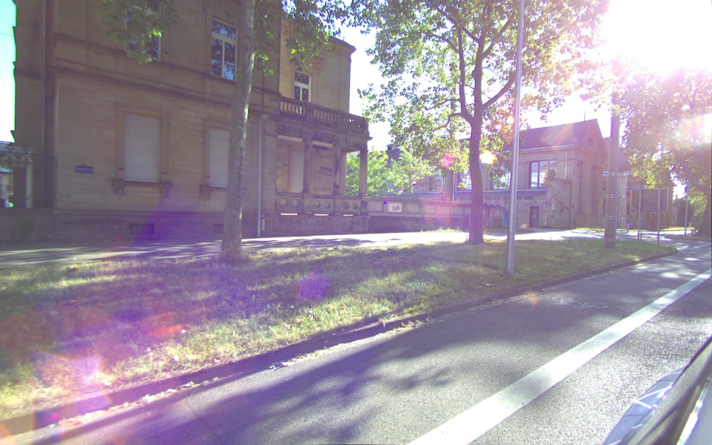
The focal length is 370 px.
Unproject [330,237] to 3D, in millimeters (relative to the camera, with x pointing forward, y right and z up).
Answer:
(14780, -846, -727)

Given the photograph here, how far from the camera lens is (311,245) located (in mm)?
11758

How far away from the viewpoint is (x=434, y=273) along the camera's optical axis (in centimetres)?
766

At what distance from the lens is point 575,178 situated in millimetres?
35916

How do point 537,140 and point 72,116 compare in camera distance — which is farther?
point 537,140

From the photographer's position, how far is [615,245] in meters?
16.0

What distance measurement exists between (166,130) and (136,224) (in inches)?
122

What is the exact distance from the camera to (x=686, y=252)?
16.2 m

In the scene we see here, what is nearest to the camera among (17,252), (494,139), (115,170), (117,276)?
(117,276)

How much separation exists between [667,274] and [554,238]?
28.1ft

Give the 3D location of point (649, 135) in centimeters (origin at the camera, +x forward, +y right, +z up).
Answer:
(3275, 2650, 709)

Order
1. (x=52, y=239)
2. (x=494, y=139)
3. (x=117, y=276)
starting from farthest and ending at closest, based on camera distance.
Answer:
(x=494, y=139), (x=52, y=239), (x=117, y=276)

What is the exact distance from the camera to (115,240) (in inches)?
441

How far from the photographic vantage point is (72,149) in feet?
34.7

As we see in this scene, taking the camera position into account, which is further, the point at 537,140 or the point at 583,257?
the point at 537,140

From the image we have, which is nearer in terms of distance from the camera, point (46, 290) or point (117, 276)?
point (46, 290)

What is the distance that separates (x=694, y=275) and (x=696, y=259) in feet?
17.3

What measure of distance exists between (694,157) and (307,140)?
47455mm

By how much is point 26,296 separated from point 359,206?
14.0 metres

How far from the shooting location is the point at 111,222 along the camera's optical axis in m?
11.2

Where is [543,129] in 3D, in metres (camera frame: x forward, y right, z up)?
(41.48, 21.63, 9.64)

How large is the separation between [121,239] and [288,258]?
6.03 meters

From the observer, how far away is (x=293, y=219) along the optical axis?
50.4 feet
